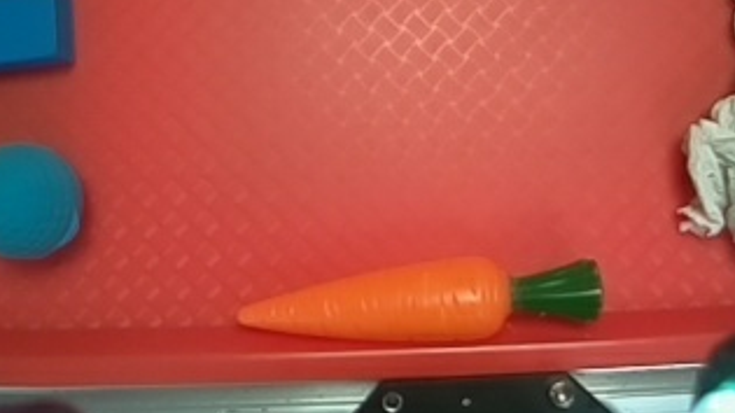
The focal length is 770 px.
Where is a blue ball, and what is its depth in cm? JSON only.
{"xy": [24, 199], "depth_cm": 26.3}
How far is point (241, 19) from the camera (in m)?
0.29
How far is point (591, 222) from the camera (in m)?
0.29
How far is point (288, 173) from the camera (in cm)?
29.2
